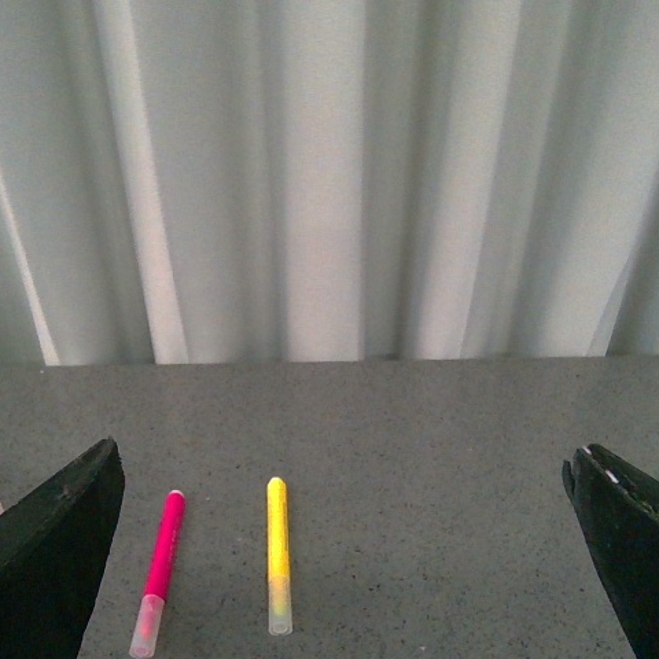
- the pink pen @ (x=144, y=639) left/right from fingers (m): 0.101 left
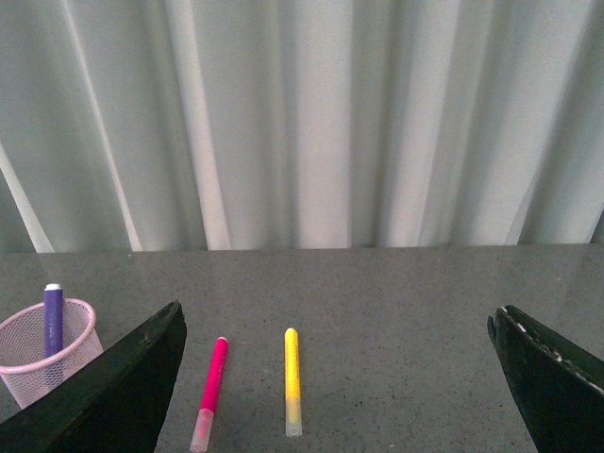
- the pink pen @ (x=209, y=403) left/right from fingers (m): 0.102 left
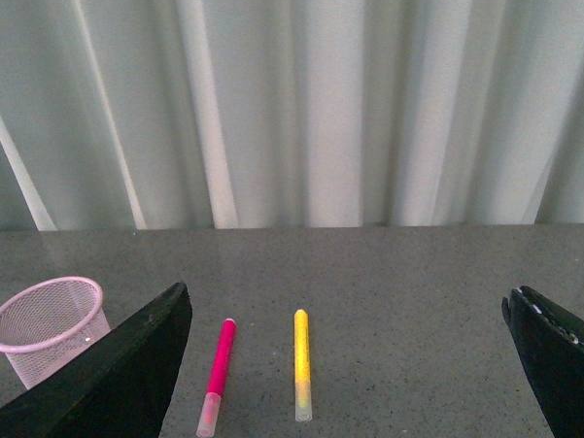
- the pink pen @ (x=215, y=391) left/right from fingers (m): 0.101 left
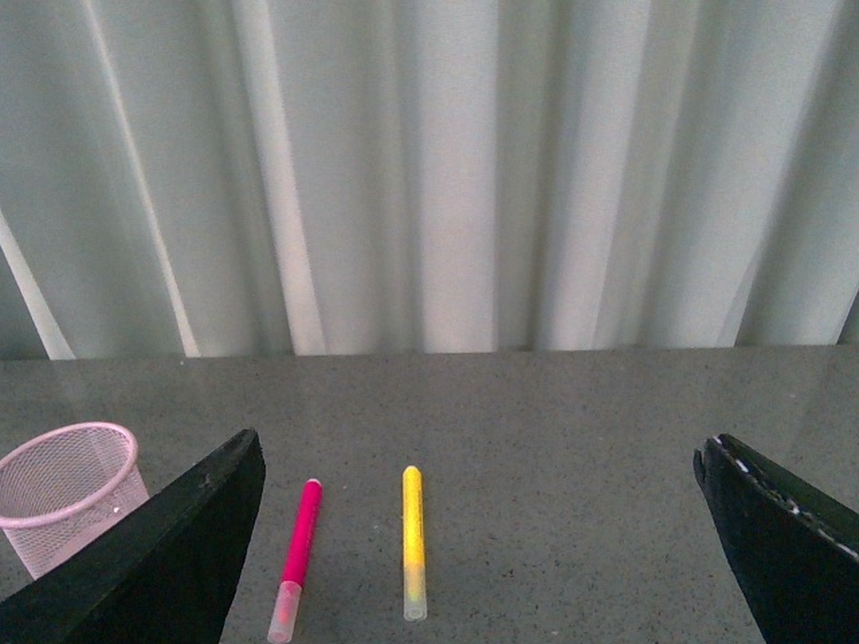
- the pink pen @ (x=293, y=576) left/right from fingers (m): 0.105 left
